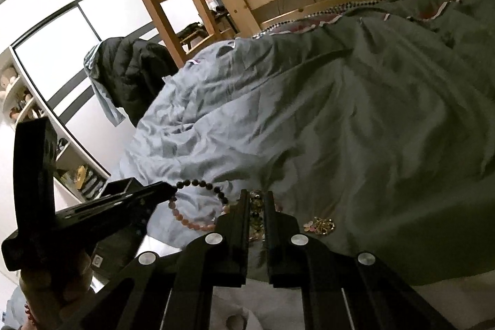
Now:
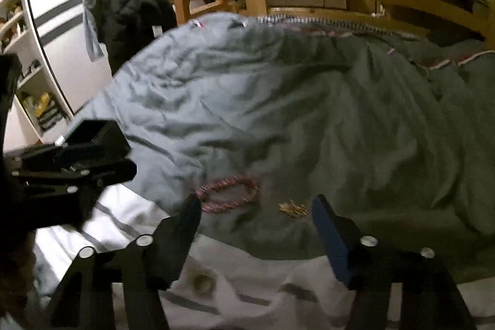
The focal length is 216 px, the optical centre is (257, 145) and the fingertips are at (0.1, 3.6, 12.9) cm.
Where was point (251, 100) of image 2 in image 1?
[257, 120]
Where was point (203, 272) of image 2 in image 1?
[234, 312]
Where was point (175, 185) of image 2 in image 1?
[198, 227]
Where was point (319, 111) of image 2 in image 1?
[329, 107]
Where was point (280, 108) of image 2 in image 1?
[288, 118]
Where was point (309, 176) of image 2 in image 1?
[331, 184]
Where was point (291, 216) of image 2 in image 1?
[318, 234]
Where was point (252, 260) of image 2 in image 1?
[279, 292]
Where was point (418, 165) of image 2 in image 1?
[455, 129]
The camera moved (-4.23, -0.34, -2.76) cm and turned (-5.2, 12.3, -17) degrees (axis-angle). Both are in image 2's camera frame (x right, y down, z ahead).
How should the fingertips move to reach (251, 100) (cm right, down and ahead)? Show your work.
Same point in image 1: (257, 120)
Lens distortion: small
With the camera's turn undone = (257, 120) rotated by (5.2, -12.3, 17) degrees = (221, 94)
Disparity in x = 221 - 251 = -30 px
Pixels from centre = 221 - 257 = -36 px
Depth = (focal length × move right - pixels from centre × move ahead) / disparity = (216 × (-4.23) - (-36) × (-2.76)) / (-30) = (-913.68 - 99.36) / (-30) = -1013.04 / (-30) = 33.8 cm
Right of the camera ≈ -1.1 cm
Down from the camera ≈ -7.1 cm
From the fingertips = (right, down, depth) - fingertips = (-1.1, -7.1, 33.8) - (0.1, 3.6, 12.9) = (-1.2, -10.7, 20.9) cm
Would the fingertips close on that exact spot? no
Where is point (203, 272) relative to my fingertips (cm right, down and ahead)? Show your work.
Same point in image 1: (234, 312)
Lens distortion: too large to triangulate
Depth ≈ 17.9 cm
Right of the camera ≈ -5.3 cm
Down from the camera ≈ 12.3 cm
From the fingertips = (right, down, depth) - fingertips = (-5.3, 12.3, 17.9) - (0.1, 3.6, 12.9) = (-5.4, 8.7, 5.0) cm
Would the fingertips close on that exact spot? no
